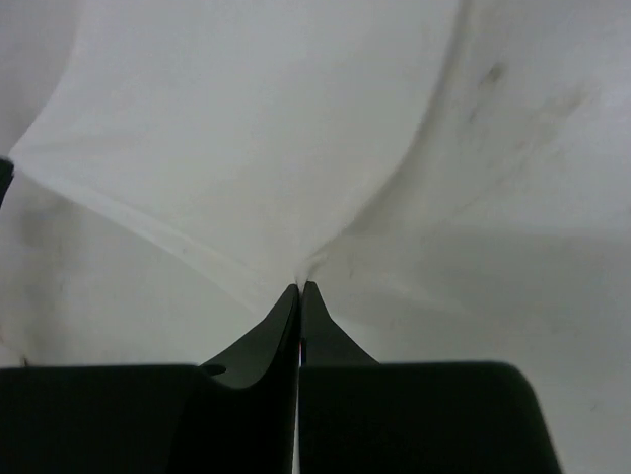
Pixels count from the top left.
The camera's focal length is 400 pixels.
1. Please tell me the depth of the point at (140, 79) as seen from the camera. [centimetres] Say it as you would aloud.
thirty-one centimetres
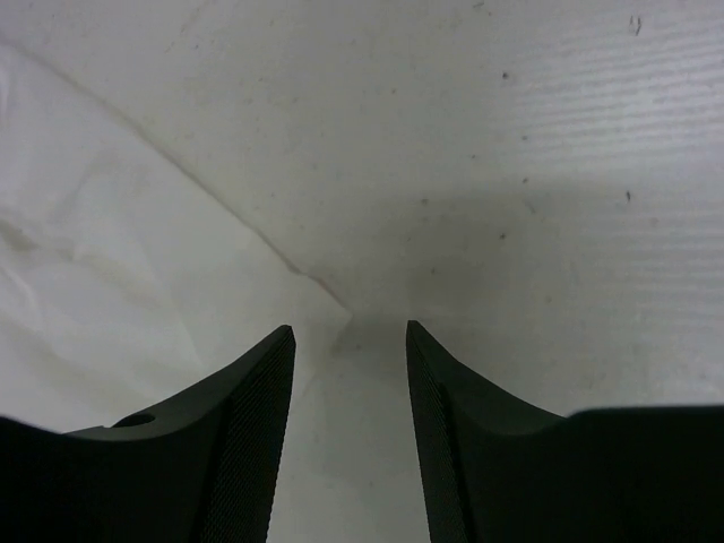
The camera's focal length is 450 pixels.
2. Please tell me the depth of the point at (628, 385) as seen from the camera. [centimetres] Say it as you would aloud.
thirteen centimetres
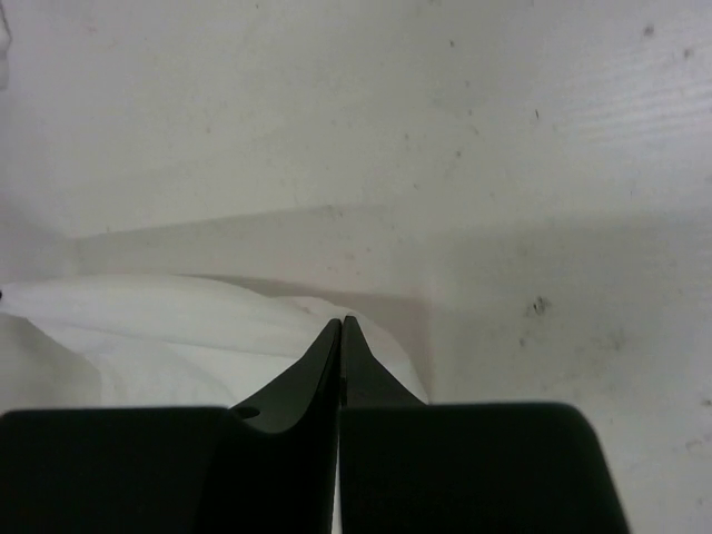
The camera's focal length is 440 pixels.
3. Please tell me the depth of the point at (414, 29) as seen from the camera. [centimetres] Say it as you would aloud.
twenty centimetres
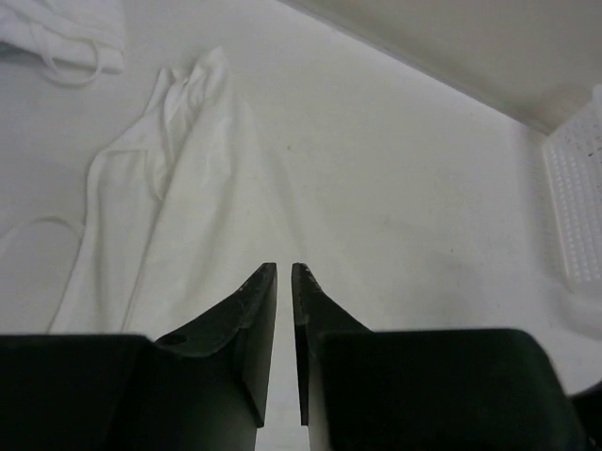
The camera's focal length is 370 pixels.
4. Please tell me the depth of the point at (125, 163) as seen from the camera. [centimetres] Say it as you would aloud.
thirty centimetres
